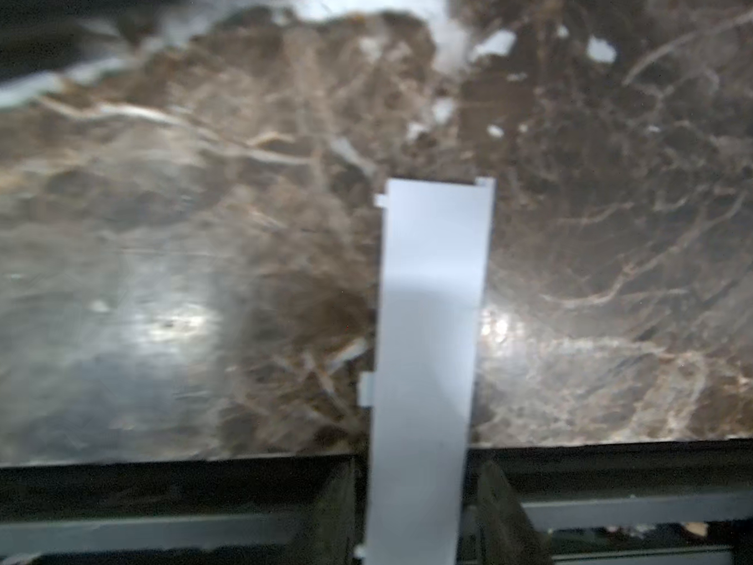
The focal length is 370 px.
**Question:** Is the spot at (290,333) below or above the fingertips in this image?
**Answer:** Above

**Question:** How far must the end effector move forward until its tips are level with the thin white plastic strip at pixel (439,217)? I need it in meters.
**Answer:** About 0.018 m

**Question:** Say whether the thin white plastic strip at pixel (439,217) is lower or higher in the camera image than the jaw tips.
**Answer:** Higher

